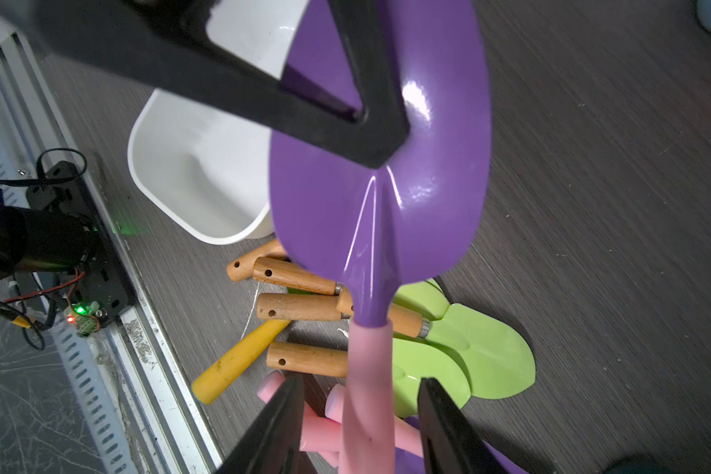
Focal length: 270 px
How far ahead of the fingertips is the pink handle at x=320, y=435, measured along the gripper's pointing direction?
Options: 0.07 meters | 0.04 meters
0.07 meters
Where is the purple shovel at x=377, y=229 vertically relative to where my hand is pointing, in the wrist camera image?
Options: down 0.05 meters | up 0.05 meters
up 0.05 meters
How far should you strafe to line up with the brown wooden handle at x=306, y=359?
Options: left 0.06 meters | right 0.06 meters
left 0.06 meters
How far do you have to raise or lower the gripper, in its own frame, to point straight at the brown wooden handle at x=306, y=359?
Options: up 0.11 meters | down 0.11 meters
down 0.11 meters
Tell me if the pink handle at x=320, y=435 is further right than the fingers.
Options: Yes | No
No
